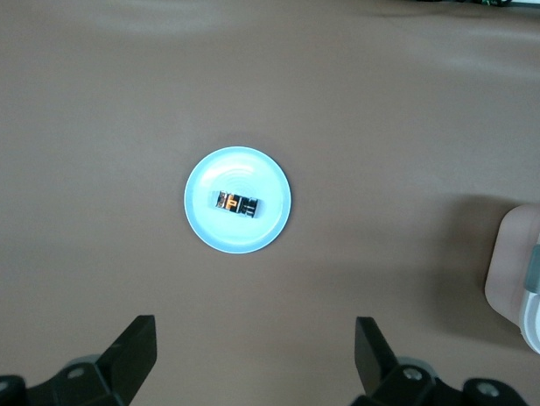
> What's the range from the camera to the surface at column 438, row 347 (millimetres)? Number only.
603
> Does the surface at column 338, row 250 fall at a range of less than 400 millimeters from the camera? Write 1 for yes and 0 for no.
0
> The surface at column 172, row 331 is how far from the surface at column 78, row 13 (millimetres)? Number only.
597
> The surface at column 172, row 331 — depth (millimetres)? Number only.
623
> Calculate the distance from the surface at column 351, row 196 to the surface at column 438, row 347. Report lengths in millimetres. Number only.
318
